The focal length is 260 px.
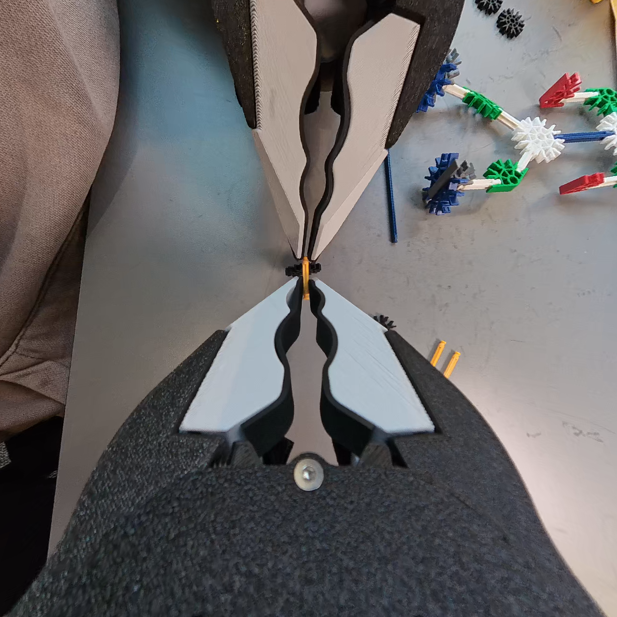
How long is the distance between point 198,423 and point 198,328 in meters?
0.111

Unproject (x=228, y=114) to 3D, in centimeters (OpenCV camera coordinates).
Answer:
(-5.6, -13.4, 17.9)

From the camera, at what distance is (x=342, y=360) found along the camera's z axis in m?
0.084

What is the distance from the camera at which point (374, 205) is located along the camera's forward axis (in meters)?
0.189

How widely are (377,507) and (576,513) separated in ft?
0.861

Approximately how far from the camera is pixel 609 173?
0.219 meters

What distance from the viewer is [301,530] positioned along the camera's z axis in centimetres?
4.4

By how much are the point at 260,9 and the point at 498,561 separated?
162 mm

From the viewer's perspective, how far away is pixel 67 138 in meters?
0.134

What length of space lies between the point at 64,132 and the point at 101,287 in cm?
8.2

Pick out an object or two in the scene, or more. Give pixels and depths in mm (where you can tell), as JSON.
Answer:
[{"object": "small black toothed connector", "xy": [292, 269]}, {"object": "blue rod", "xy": [390, 200], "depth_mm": 188}]

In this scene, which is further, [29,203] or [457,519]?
[29,203]

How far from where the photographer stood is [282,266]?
0.176 m

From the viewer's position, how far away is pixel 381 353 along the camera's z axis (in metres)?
0.087

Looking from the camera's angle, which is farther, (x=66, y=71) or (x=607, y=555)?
(x=607, y=555)

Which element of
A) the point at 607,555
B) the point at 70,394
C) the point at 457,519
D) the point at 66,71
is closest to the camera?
the point at 457,519

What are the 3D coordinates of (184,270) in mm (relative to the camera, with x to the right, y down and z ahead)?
(-80, -25, 168)

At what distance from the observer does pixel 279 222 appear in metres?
0.178
